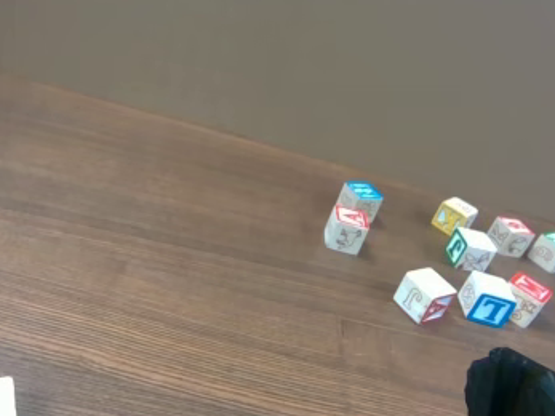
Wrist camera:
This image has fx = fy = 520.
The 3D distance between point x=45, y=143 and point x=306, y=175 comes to 27.4 cm.
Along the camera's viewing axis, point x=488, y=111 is 60.2 cm out.
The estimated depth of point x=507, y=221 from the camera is 55.8 cm.
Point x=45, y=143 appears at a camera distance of 47.5 cm.
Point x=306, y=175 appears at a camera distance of 58.2 cm.
